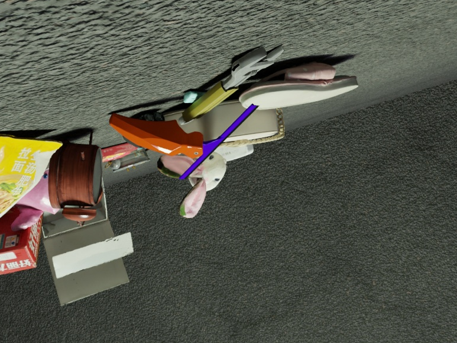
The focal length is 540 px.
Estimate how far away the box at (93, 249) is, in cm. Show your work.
Edges: (47, 214), (77, 300)
True size parallel to the image plane: about 21.2 cm
Size in the image = sqrt((77 - 47)^2 + (300 - 214)^2) = 91 px
Depth = focal length * true size / size in the image = 540 * 21.2 / 91 = 125.8 cm
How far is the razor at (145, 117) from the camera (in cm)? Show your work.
Edges: (125, 140), (158, 109)
True size parallel to the image plane: about 7.9 cm
Size in the image = sqrt((158 - 125)^2 + (140 - 109)^2) = 45 px
Depth = focal length * true size / size in the image = 540 * 7.9 / 45 = 94.8 cm
